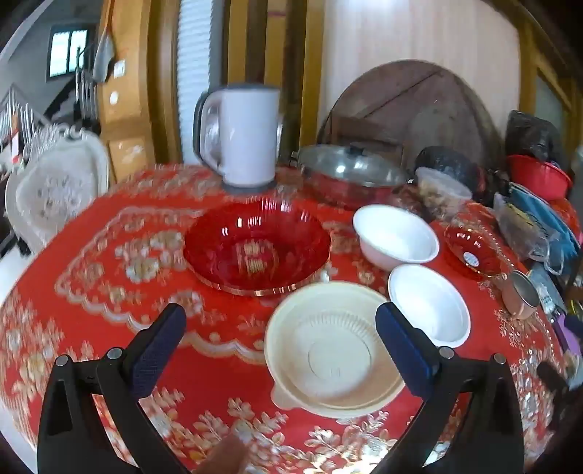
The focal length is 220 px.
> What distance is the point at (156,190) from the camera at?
Approximately 0.529 m.
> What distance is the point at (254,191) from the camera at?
Approximately 0.512 m.
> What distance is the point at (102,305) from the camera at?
Approximately 0.240 m.
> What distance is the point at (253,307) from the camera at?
Approximately 0.271 m.
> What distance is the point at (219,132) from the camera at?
Approximately 0.451 m.
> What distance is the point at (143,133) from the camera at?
Approximately 0.916 m.
